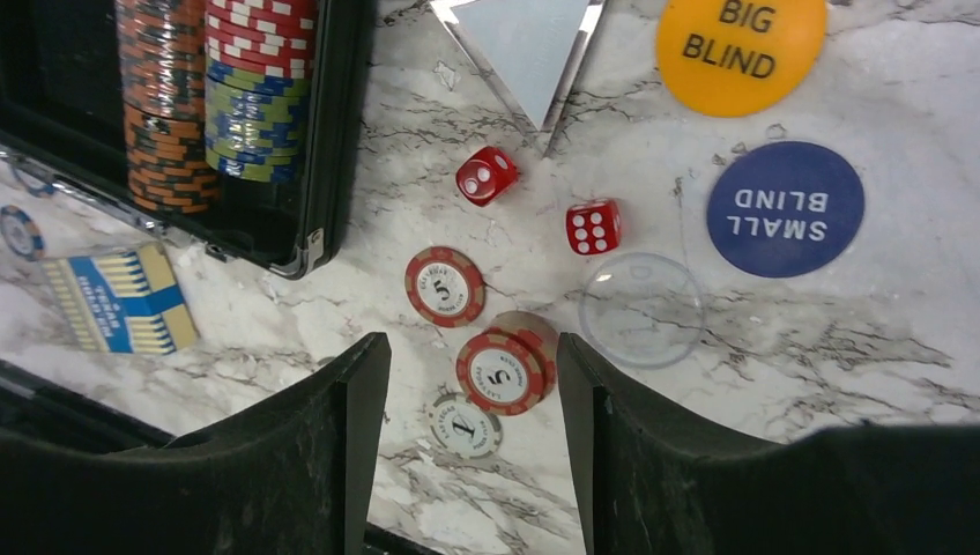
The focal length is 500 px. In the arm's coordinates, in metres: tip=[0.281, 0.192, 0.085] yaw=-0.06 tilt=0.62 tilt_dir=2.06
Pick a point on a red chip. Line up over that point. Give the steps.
Red chip: at (444, 280)
Where the gripper would land: (543, 267)
Error right in the image ≈ -0.046 m
Error up in the image ≈ -0.011 m
Image right, in the arm's axes = (cos(yaw), sin(yaw)) = (cos(-0.06), sin(-0.06)) = (0.998, -0.060)
Image up, in the arm's axes = (-sin(yaw), cos(yaw)) = (0.060, 0.998)
Move = error right * image right + error up * image up = -0.046 * (0.998, -0.060) + (-0.011) * (0.060, 0.998) = (-0.047, -0.008) m
Goal = tip + move = (0.281, 0.192) + (-0.047, -0.008) = (0.234, 0.184) m
Distance to move = sqrt((-0.047)^2 + (-0.008)^2) = 0.048 m
Lined up before the move (within 0.02 m)? 0.048 >= 0.02, so no
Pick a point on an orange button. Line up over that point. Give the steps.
Orange button: at (736, 45)
Where the gripper would land: (543, 267)
Error right in the image ≈ 0.063 m
Error up in the image ≈ 0.083 m
Image right, in the arm's axes = (cos(yaw), sin(yaw)) = (cos(-0.06), sin(-0.06)) = (0.998, -0.060)
Image up, in the arm's axes = (-sin(yaw), cos(yaw)) = (0.060, 0.998)
Move = error right * image right + error up * image up = 0.063 * (0.998, -0.060) + 0.083 * (0.060, 0.998) = (0.068, 0.079) m
Goal = tip + move = (0.281, 0.192) + (0.068, 0.079) = (0.349, 0.271) m
Distance to move = sqrt(0.068^2 + 0.079^2) = 0.104 m
Lined up before the move (within 0.02 m)? 0.104 >= 0.02, so no
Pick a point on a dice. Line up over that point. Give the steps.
Dice: at (488, 172)
Where the gripper would land: (543, 267)
Error right in the image ≈ -0.017 m
Error up in the image ≈ 0.041 m
Image right, in the arm's axes = (cos(yaw), sin(yaw)) = (cos(-0.06), sin(-0.06)) = (0.998, -0.060)
Image up, in the arm's axes = (-sin(yaw), cos(yaw)) = (0.060, 0.998)
Move = error right * image right + error up * image up = -0.017 * (0.998, -0.060) + 0.041 * (0.060, 0.998) = (-0.015, 0.042) m
Goal = tip + move = (0.281, 0.192) + (-0.015, 0.042) = (0.266, 0.234) m
Distance to move = sqrt((-0.015)^2 + 0.042^2) = 0.045 m
Lined up before the move (within 0.02 m)? 0.045 >= 0.02, so no
